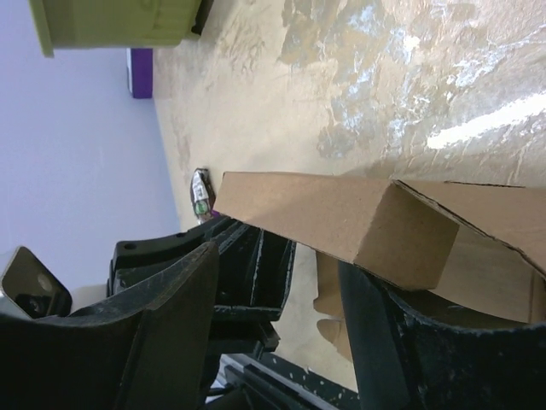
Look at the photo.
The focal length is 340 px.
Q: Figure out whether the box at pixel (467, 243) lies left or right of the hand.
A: Right.
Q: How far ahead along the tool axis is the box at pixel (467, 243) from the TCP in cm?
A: 0.7 centimeters.
